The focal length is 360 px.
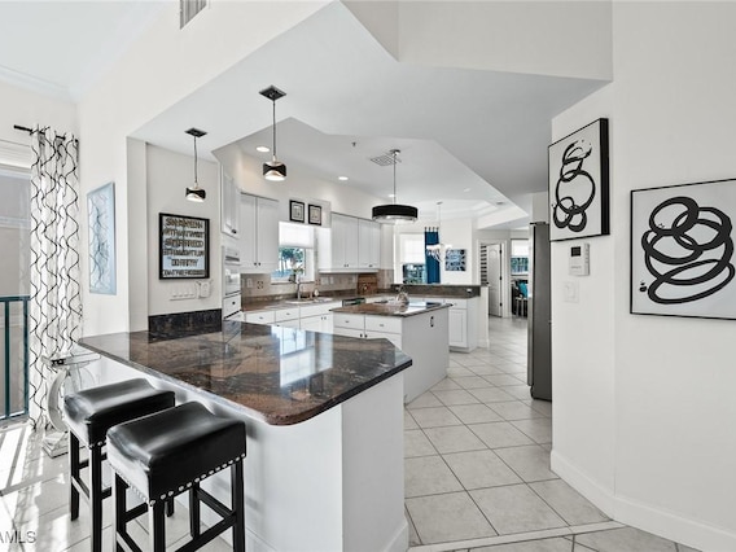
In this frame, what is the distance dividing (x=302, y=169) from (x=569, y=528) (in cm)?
467

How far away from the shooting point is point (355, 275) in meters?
6.92

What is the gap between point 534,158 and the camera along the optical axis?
3.23 metres

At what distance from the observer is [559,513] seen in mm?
1979

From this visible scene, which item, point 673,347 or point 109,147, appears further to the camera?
point 109,147

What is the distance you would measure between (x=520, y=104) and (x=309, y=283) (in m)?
4.20

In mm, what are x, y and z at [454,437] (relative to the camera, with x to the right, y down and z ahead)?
(684, 1288, 2874)

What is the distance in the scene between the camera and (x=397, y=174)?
522cm

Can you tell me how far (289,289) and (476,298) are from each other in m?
3.05

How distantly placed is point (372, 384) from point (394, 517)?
28.3 inches

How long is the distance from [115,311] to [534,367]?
12.7 ft

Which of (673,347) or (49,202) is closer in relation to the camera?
(673,347)

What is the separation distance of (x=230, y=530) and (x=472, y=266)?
8195 millimetres

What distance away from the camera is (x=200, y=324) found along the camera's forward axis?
314cm

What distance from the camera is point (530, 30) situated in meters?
1.90

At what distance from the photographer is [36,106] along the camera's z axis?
9.62 feet

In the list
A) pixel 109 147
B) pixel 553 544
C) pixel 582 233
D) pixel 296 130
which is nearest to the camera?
pixel 553 544

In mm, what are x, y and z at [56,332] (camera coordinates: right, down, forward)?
(-2635, 476, 2962)

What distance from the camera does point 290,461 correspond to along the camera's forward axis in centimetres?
144

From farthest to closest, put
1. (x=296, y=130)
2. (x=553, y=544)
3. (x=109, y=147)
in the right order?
(x=296, y=130), (x=109, y=147), (x=553, y=544)

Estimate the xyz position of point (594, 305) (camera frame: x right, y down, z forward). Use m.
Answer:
(1.30, 0.17, 2.10)

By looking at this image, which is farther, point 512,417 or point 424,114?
point 512,417

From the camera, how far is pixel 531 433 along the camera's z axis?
295cm
